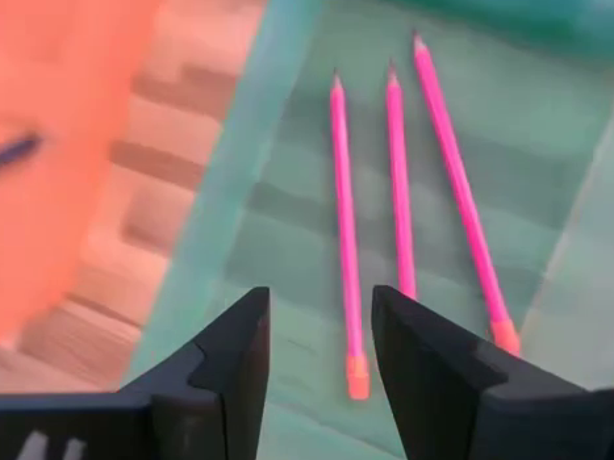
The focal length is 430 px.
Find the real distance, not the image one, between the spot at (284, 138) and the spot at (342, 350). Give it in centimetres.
Roughly 12.7 cm.
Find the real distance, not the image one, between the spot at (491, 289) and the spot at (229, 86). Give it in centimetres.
Roughly 18.8 cm.
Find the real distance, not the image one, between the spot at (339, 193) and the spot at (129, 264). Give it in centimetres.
Roughly 13.5 cm.
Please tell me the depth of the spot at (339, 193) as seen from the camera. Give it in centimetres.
It's about 24.3 cm away.
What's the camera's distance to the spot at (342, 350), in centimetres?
Approximately 24.7 cm.
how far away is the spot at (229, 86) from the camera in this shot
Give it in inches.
9.9 in, roughly.
